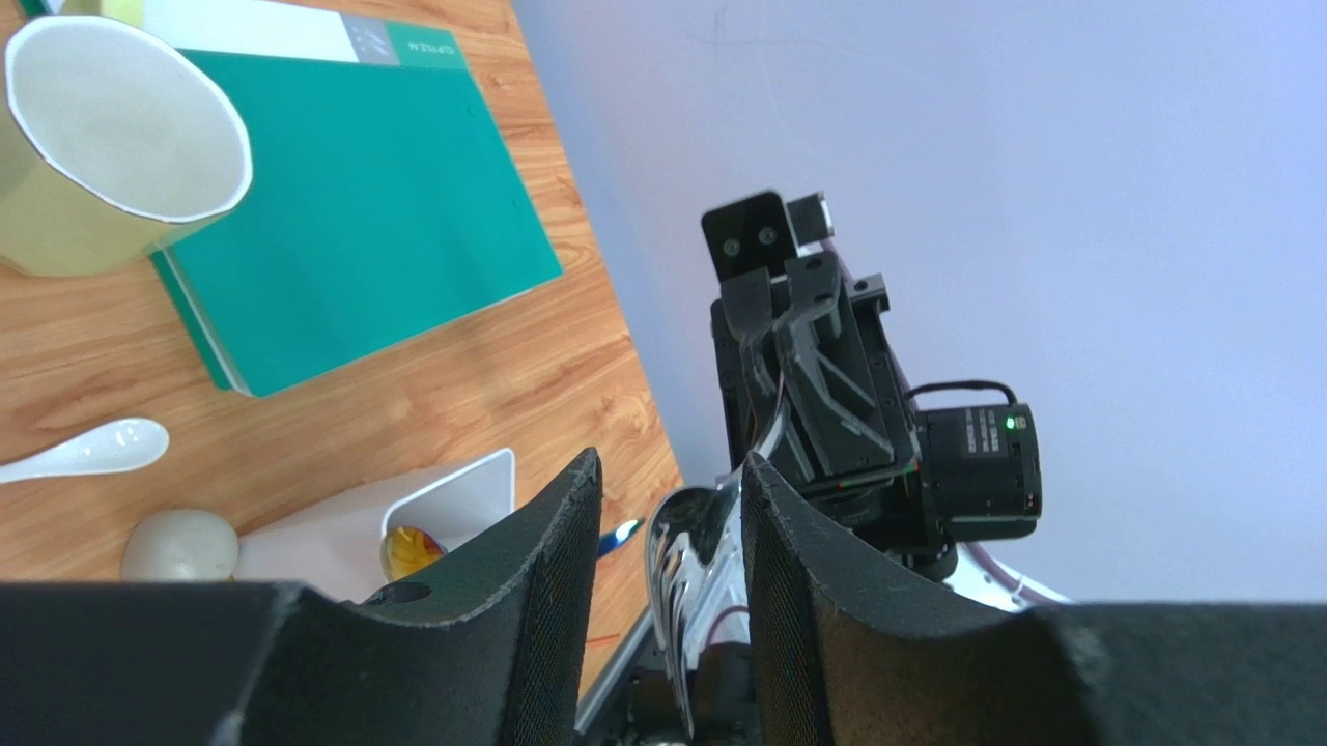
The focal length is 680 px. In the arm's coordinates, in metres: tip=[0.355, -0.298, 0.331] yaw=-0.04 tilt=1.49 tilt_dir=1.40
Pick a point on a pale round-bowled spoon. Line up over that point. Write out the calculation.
Pale round-bowled spoon: at (117, 447)
Spot straight below the gripper: (51, 612)
Gap right in the picture ≈ -0.009 m (measured in the arm's xy plane; from this camera angle, the point appears right of the landing spot)
Gap up in the picture ≈ 0.074 m
Picture right, in the arm's axes = (cos(yaw), sin(yaw)) = (cos(-0.04), sin(-0.04)) = (0.999, -0.040)
Picture up, in the arm's axes = (-sin(yaw), cos(yaw)) = (0.040, 0.999)
Move = gap right × picture right + gap up × picture up = -0.009 × (0.999, -0.040) + 0.074 × (0.040, 0.999) = (-0.006, 0.074) m
Goal = tip + move = (0.355, -0.298) + (-0.006, 0.074) = (0.349, -0.224) m
Distance to move = √((-0.006)² + 0.074²) = 0.074 m
Lined up to begin with (within 0.02 m)? 0.074 ≥ 0.02, so no
